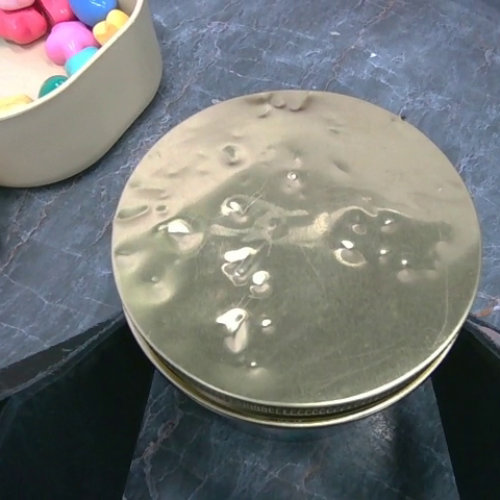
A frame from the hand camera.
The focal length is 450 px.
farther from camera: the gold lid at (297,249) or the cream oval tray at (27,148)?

the cream oval tray

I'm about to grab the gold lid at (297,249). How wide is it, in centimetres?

7.8cm

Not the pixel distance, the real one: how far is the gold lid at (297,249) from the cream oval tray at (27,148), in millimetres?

118mm

